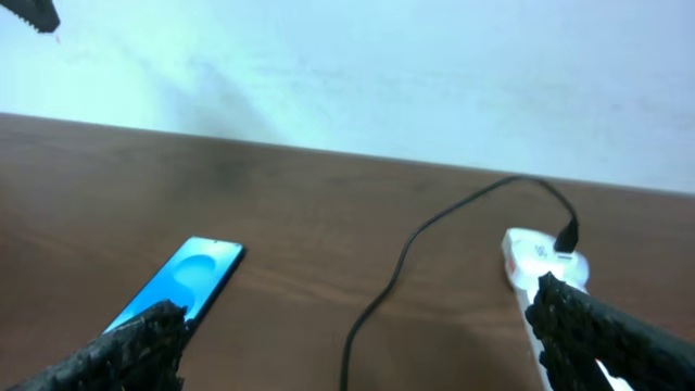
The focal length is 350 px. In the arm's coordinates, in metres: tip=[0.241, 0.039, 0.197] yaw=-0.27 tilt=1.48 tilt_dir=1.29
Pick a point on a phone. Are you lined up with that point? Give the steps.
Phone: pixel (189, 280)
Going straight down, the gripper lands: below the image
Offset right in the image ≈ -0.153 m
Offset up in the image ≈ 0.207 m
Image right, in the arm's axes = (cos(yaw), sin(yaw)) = (cos(-0.27), sin(-0.27)) = (0.964, -0.267)
Image up, in the arm's axes = (-sin(yaw), cos(yaw)) = (0.267, 0.964)
Move = offset right × image right + offset up × image up = -0.153 × (0.964, -0.267) + 0.207 × (0.267, 0.964) = (-0.092, 0.240) m
Target = tip + move = (0.241, 0.039) + (-0.092, 0.240) = (0.149, 0.279) m
Distance to move = √((-0.092)² + 0.240²) = 0.257 m
Lined up (within 0.02 m)? 0.257 ≥ 0.02, so no
